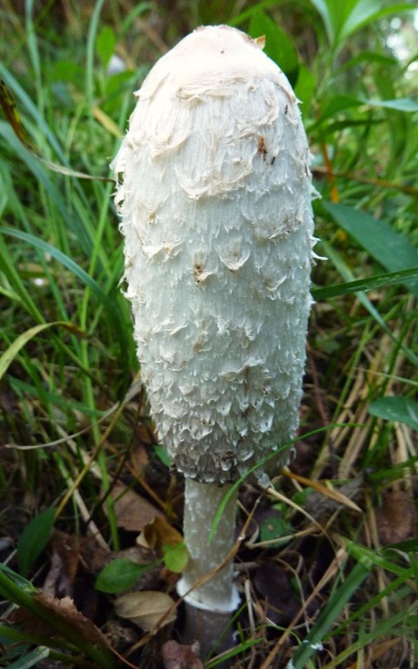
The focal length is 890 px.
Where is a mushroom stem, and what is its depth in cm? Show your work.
Pixel: (204, 562)
Opposite edges: (207, 483), (207, 653)
Apparent size = 653 − 483 = 170 px
Real size ≈ 5.0 cm
Distance = focal length × real size / apparent size = 890 × 5.0 / 170 = 26.2 cm
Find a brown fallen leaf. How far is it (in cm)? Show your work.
Pixel: (72, 617)
Opposite edges: (38, 593), (106, 643)
Apparent size = √((106 − 38)² + (643 − 593)²) = 84 px
Real size ≈ 2.2 cm
Distance = focal length × real size / apparent size = 890 × 2.2 / 84 = 23.3 cm
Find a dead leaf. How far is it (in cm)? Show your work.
Pixel: (145, 608)
Opposite edges: (114, 605), (174, 610)
Apparent size = √((174 − 114)² + (610 − 605)²) = 60 px
Real size ≈ 1.7 cm
Distance = focal length × real size / apparent size = 890 × 1.7 / 60 = 25.2 cm
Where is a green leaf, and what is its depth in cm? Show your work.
Pixel: (275, 43)
Opposite edges: (254, 12), (295, 80)
Apparent size = √((295 − 254)² + (80 − 12)²) = 79 px
Real size ≈ 2.5 cm
Distance = focal length × real size / apparent size = 890 × 2.5 / 79 = 28.2 cm
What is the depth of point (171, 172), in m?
0.20
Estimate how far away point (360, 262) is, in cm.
35.3
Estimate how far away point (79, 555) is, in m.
0.26
